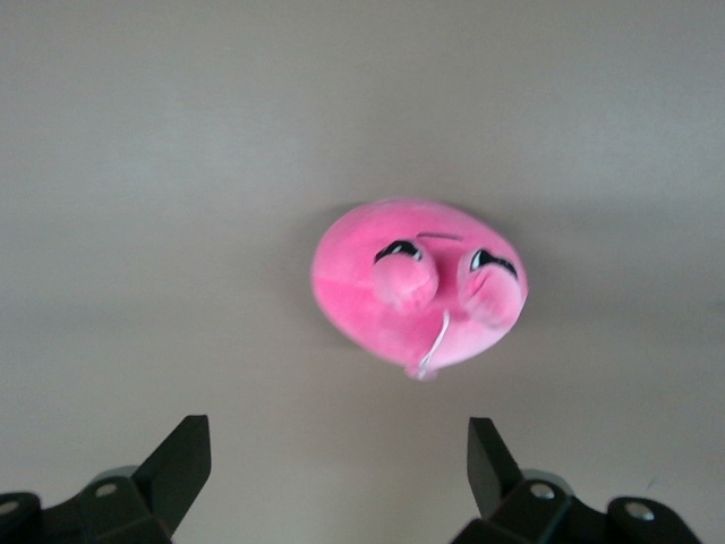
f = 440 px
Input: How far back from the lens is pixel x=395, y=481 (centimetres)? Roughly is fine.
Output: 52 centimetres
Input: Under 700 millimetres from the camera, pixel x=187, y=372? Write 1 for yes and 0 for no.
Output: 1
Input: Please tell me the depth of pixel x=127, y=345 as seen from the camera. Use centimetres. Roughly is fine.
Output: 49 centimetres
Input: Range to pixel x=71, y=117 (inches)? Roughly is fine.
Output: 17 inches
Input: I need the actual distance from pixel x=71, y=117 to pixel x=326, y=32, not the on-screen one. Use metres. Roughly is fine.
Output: 0.27 metres
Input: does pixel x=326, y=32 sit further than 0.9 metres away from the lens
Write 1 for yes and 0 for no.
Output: 0
